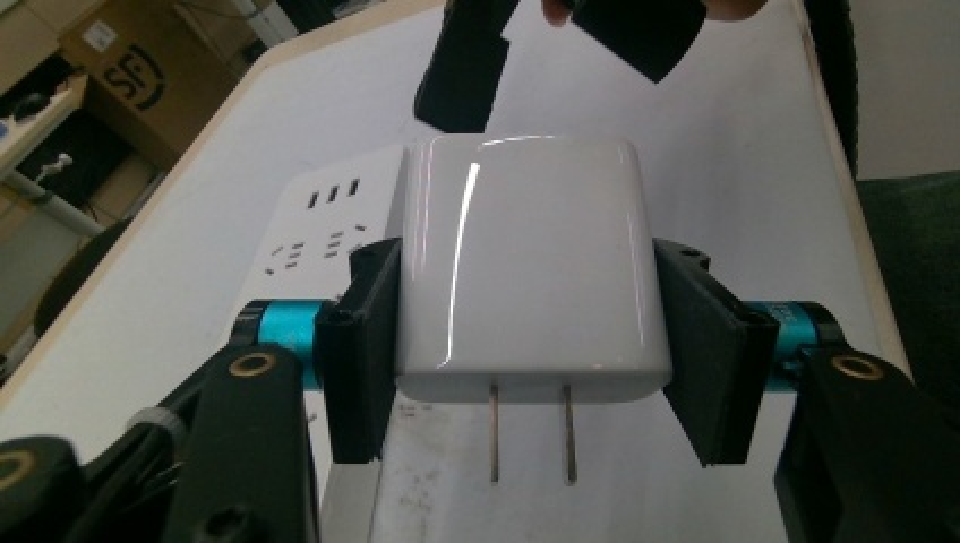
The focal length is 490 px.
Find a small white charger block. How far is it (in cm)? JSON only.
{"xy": [530, 311], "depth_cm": 9.0}
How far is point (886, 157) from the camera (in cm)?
89.5
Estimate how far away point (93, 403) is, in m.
0.303
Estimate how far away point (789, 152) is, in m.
0.204
